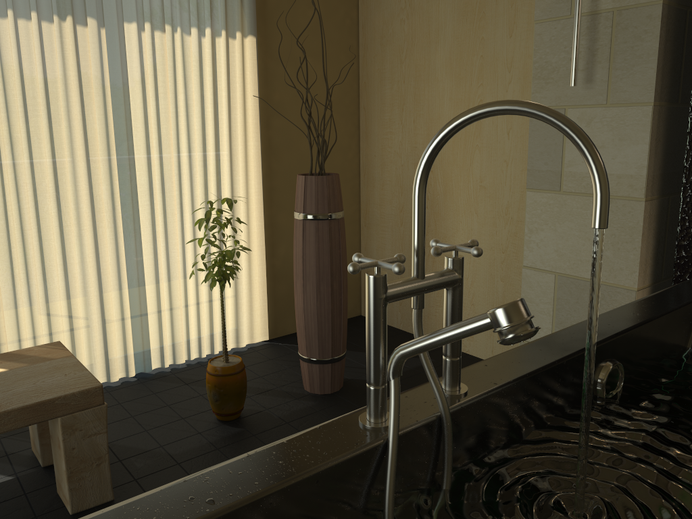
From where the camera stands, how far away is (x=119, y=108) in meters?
2.65

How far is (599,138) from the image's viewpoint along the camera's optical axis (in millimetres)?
2079

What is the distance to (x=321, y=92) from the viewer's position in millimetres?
3351

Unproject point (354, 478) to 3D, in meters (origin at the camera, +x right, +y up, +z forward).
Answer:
(0.01, -0.31, 0.81)

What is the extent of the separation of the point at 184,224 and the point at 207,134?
45 cm

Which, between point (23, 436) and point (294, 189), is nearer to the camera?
point (23, 436)

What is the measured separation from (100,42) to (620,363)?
2.36 meters

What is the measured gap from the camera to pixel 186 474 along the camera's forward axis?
208 cm

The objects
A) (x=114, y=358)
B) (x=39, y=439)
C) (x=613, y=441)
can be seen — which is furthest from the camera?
(x=114, y=358)

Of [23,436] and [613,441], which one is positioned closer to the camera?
[613,441]

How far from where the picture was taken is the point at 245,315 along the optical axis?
3.23 m

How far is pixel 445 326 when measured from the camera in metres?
0.95

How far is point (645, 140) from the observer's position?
6.43 ft

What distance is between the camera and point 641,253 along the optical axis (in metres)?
2.03

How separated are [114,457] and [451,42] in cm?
236

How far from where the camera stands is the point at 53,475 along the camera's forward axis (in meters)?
2.08

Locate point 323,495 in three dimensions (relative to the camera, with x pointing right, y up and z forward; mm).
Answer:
(-29, -318, 777)

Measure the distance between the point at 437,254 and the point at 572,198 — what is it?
1478mm

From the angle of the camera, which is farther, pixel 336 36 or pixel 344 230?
pixel 336 36

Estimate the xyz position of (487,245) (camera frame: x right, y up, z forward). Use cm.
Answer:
(69, 2, 294)

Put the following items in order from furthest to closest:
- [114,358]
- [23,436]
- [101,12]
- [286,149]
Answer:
[286,149]
[114,358]
[101,12]
[23,436]

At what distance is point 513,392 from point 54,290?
2192mm

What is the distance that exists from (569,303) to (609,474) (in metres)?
1.40
